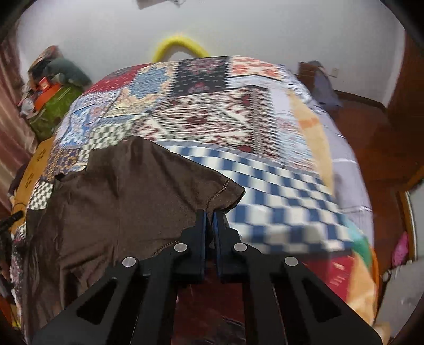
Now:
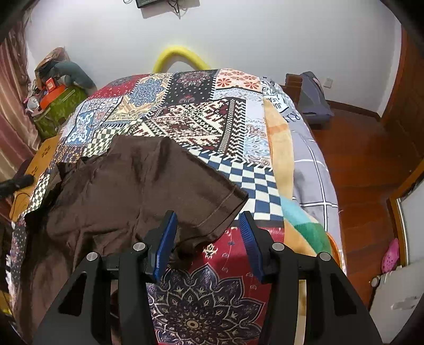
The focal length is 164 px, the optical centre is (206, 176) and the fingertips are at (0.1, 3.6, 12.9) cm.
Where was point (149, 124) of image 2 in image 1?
[158, 118]
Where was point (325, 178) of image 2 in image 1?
[359, 179]
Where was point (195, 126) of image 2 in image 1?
[215, 119]
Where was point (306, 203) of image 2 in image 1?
[344, 208]
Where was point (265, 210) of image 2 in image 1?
[332, 236]
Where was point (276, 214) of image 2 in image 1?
[346, 240]
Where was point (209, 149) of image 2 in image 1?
[244, 150]
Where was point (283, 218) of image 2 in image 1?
[352, 243]
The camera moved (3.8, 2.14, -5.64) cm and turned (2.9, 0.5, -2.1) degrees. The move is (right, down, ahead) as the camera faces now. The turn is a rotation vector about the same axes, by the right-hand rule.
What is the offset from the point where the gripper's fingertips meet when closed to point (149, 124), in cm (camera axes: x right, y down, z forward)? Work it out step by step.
In image 1: (158, 118)
Lens distortion: too large to triangulate
Estimated depth ≈ 29.6 cm
Right of the camera ≈ -11.1 cm
Down from the camera ≈ -10.1 cm
Offset = (right, down, depth) - fingertips = (-11.1, -10.1, 29.6) - (0.1, 3.6, 12.9) = (-11.2, -13.7, 16.7) cm
Between the fingers? no
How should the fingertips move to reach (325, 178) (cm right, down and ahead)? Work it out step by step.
In image 1: (359, 179)
Lens distortion: too large to triangulate
Estimated depth ≈ 24.3 cm
Right of the camera ≈ 21.8 cm
Down from the camera ≈ 0.3 cm
Offset = (right, down, depth) - fingertips = (21.8, 0.3, 24.3) - (0.1, 3.6, 12.9) = (21.7, -3.3, 11.4) cm
Between the fingers? no
